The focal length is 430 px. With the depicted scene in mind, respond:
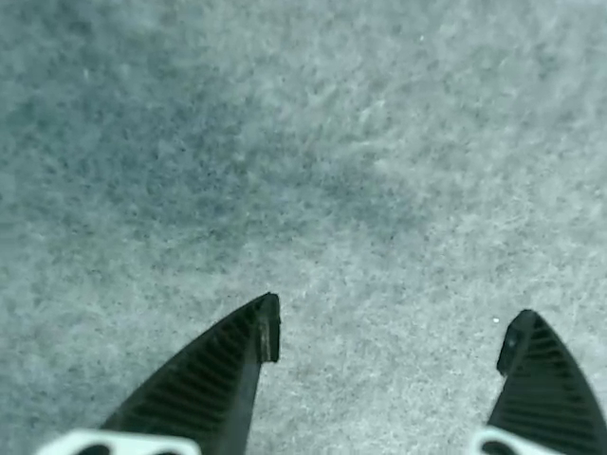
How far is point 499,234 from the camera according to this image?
0.490 ft

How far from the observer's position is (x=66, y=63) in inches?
5.24

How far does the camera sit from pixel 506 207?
14.7 centimetres

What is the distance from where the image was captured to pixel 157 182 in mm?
142

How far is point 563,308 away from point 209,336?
0.422ft

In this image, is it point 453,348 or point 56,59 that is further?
point 453,348

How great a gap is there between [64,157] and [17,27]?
0.136ft

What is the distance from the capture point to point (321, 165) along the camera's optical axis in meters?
0.142

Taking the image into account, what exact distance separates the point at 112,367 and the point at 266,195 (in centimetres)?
8.5

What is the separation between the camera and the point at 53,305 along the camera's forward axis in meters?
0.151

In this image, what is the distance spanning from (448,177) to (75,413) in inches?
6.33

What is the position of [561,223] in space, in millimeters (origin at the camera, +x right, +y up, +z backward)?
(86, 2, -149)

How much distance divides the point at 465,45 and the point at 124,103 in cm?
10.9

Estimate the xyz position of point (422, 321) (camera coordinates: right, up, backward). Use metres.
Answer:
(0.040, -0.034, -0.157)

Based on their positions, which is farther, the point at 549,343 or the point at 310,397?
the point at 310,397

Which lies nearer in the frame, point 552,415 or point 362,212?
point 552,415

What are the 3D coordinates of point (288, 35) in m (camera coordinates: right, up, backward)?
(-0.008, 0.060, -0.133)

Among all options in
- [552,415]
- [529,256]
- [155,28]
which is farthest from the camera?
[529,256]

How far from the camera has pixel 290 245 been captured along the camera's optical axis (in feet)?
0.486

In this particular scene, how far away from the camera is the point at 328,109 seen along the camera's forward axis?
0.452 ft

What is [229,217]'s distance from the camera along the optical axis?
145 millimetres

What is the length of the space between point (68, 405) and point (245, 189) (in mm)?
106

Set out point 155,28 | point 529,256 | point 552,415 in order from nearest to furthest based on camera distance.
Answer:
point 552,415 → point 155,28 → point 529,256
